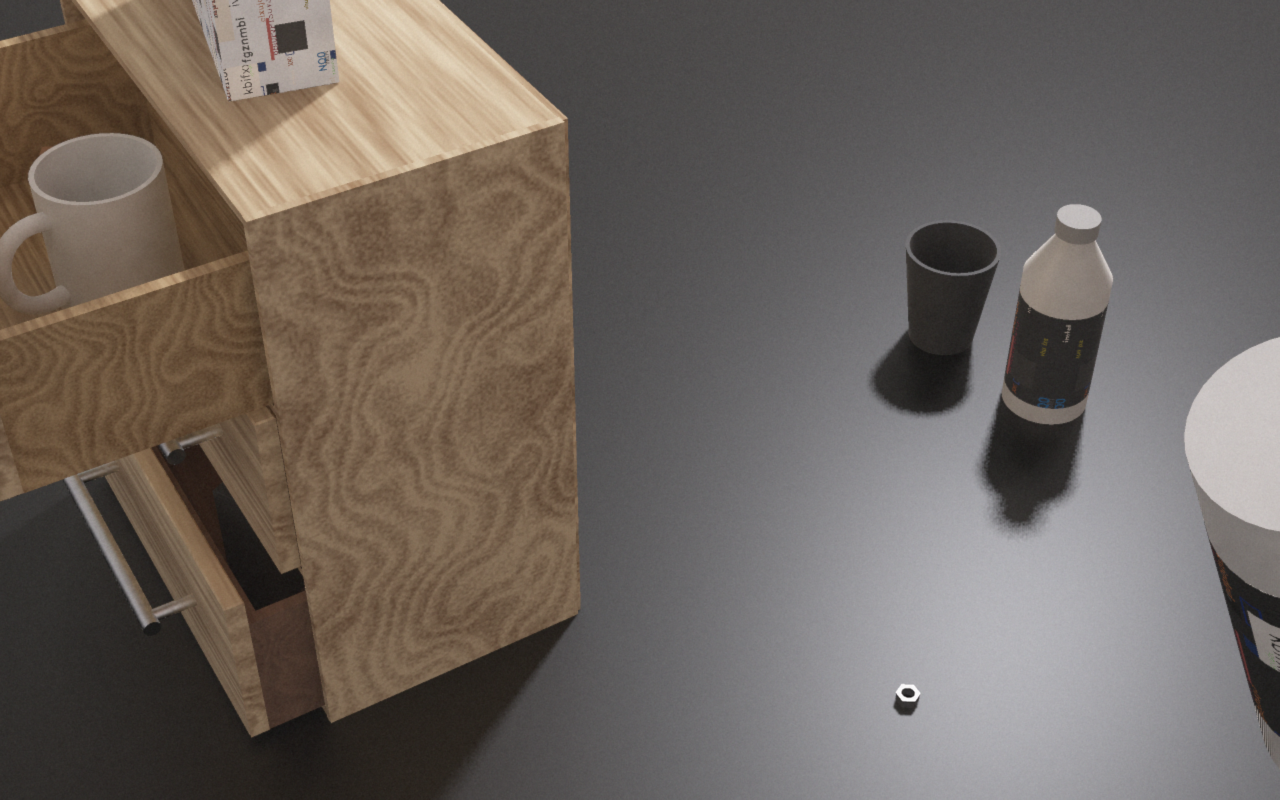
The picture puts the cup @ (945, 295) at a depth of 1.3 m.
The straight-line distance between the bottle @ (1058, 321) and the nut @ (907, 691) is 0.3 m.
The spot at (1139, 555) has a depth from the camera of 1.2 m.
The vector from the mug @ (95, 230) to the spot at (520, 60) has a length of 0.8 m.
